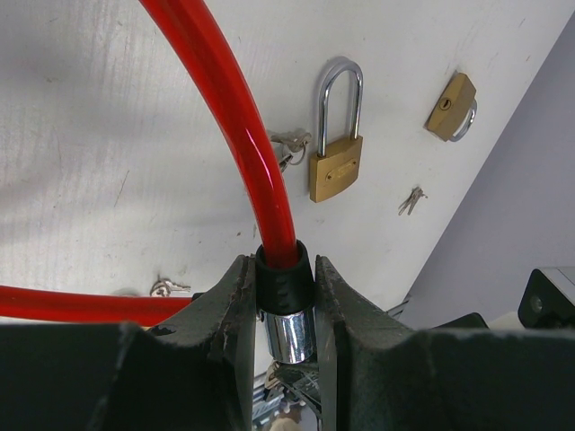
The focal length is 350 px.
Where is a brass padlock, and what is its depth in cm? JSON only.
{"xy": [334, 168], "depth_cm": 30.1}
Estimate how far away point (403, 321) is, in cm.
79.8
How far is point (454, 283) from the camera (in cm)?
71.0
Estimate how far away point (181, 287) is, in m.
0.278
